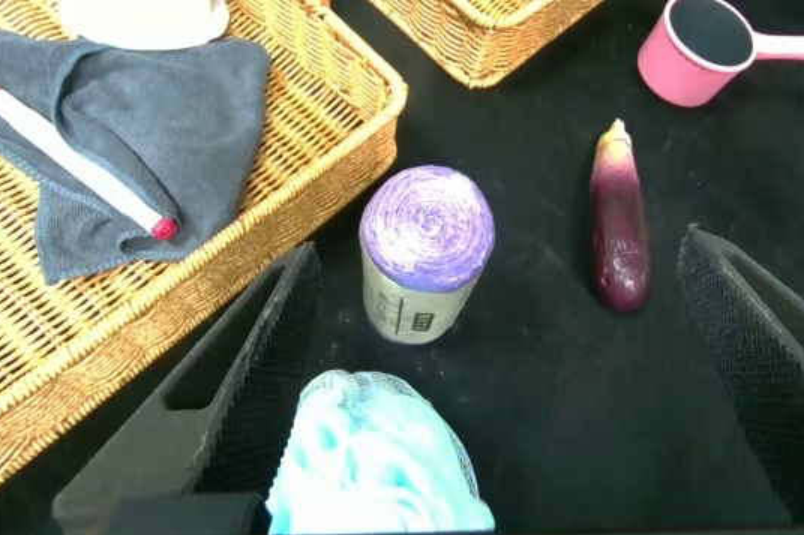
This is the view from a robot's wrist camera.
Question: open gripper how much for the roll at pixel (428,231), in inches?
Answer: 2.3 inches

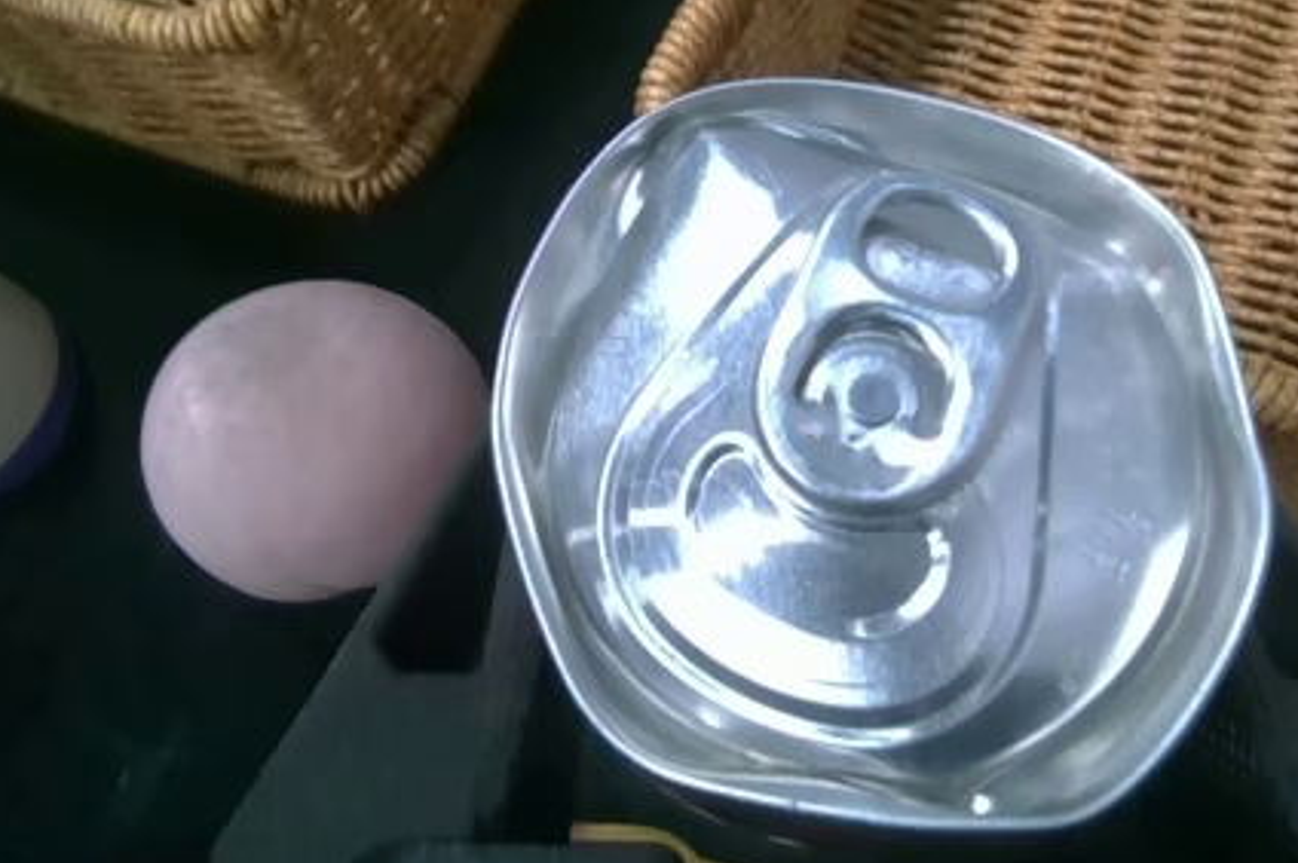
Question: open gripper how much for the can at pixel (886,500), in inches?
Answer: 2.8 inches

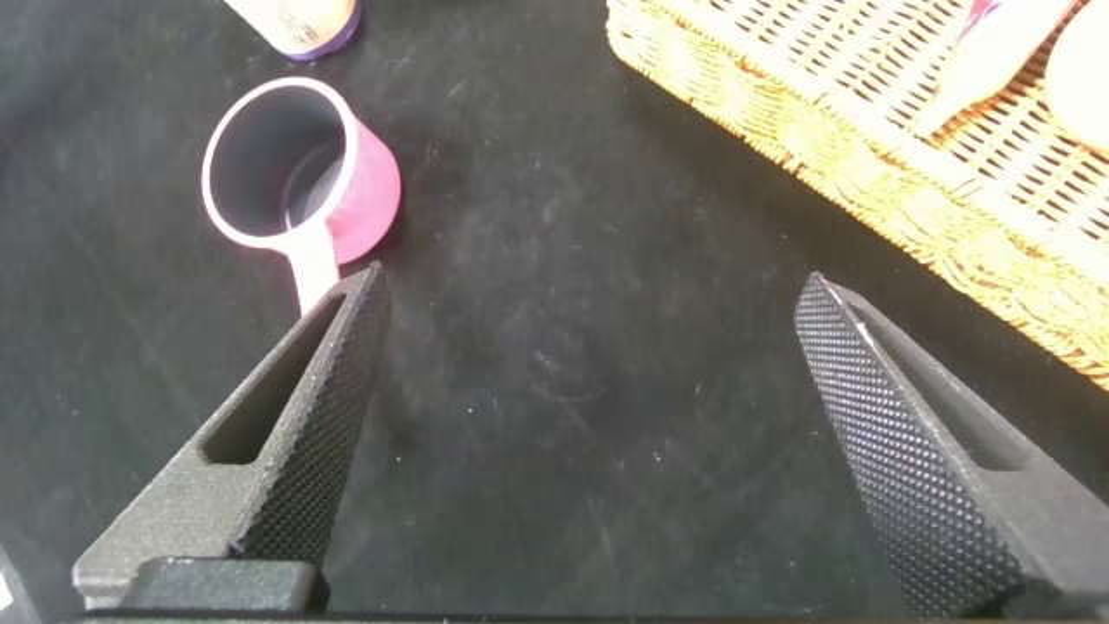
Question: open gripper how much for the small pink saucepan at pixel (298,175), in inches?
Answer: 3.8 inches

